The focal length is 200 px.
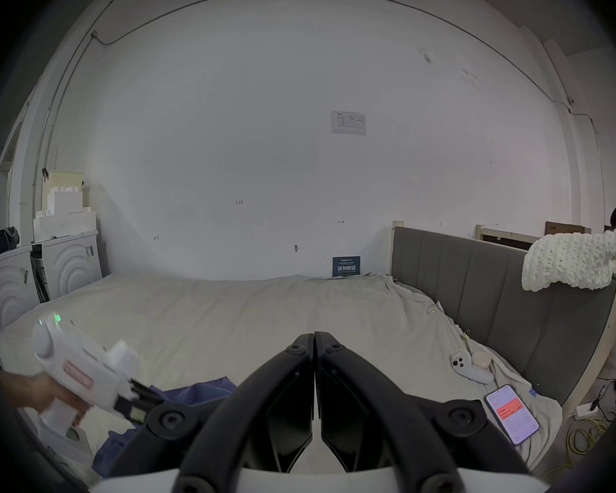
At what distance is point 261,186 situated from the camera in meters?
1.169

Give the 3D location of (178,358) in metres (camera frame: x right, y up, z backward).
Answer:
(-0.373, -0.319, -0.453)

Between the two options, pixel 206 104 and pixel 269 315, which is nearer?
pixel 269 315

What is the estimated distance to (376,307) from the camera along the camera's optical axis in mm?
759

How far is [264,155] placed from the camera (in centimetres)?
114.0

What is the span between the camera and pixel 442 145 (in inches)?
46.01

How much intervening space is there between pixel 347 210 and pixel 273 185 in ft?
1.532

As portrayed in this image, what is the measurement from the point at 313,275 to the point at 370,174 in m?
0.731

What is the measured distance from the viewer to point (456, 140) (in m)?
1.161

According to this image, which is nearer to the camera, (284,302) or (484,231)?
(284,302)

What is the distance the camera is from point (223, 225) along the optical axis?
3.911ft

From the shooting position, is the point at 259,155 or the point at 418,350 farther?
the point at 259,155

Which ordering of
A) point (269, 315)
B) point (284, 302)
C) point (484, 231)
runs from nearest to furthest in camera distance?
point (269, 315)
point (284, 302)
point (484, 231)

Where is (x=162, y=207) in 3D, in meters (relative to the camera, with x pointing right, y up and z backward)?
(-0.982, 0.263, -1.146)

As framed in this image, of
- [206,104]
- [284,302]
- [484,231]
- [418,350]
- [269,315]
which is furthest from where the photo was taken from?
[484,231]

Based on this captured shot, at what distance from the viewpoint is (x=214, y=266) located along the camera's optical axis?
1.226 m

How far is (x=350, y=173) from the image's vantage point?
46.62 inches

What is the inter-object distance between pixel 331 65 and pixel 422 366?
1.690m

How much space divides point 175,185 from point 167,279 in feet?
1.991

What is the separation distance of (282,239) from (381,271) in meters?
0.674

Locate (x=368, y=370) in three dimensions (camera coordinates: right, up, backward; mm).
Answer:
(22, -47, -67)

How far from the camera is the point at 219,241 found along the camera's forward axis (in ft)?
3.955

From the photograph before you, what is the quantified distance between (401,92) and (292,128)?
856mm
